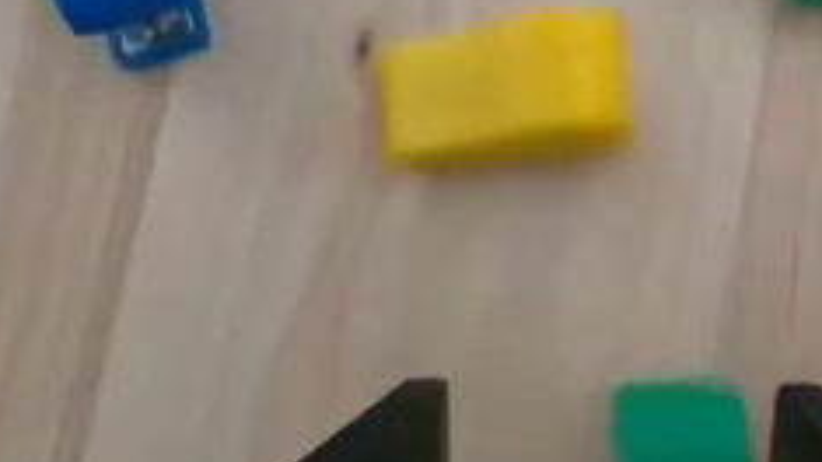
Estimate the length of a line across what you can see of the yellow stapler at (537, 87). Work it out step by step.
Real size ~ 3.9 cm
Edge pixels: (371, 104), (636, 77)
Apparent size = sqrt((636 - 371)**2 + (104 - 77)**2) = 266 px
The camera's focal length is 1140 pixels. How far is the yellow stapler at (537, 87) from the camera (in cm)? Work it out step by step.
Distance from the camera = focal length * real size / apparent size = 1140 * 3.9 / 266 = 16.7 cm
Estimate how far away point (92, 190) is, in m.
0.180
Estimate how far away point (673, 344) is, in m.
0.177
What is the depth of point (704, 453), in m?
0.153
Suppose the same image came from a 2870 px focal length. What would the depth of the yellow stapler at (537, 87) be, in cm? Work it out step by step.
Distance from the camera = focal length * real size / apparent size = 2870 * 3.9 / 266 = 42.1 cm
